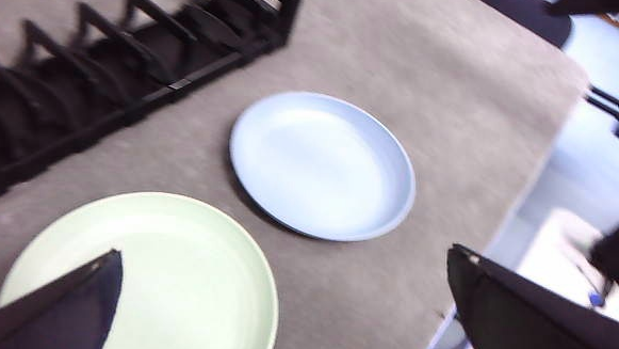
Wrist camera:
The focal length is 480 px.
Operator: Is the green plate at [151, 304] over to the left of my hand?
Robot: yes
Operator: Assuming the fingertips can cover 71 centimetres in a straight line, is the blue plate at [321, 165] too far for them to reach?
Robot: no
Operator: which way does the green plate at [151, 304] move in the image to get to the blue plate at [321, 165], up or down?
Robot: up
